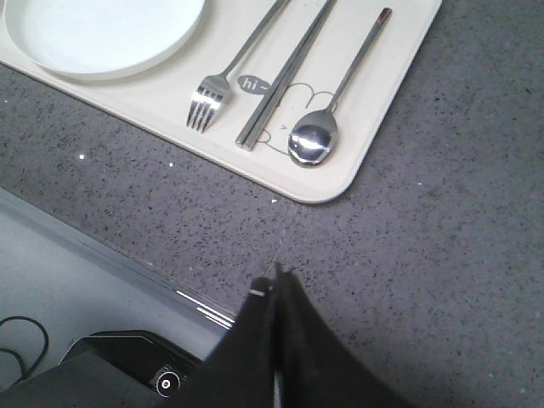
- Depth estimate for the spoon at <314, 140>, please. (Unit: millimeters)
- 330 millimeters.
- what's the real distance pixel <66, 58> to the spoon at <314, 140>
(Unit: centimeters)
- 23.4 centimeters.
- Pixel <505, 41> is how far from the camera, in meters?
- 0.379 meters.
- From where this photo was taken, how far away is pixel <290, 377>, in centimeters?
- 7.8 centimeters.
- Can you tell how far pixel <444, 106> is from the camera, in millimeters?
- 352 millimeters.
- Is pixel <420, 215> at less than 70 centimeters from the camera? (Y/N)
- Y.
